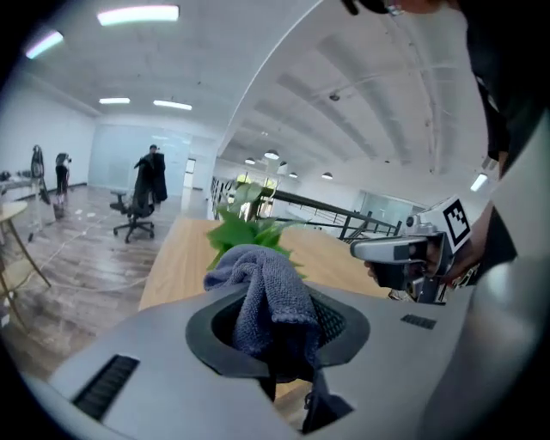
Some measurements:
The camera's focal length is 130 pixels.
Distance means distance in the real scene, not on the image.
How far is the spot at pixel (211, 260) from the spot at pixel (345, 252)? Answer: 31.7 inches.
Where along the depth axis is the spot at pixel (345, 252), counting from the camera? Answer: 31.8 inches.
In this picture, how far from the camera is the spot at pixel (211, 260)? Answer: 15.6 inches.
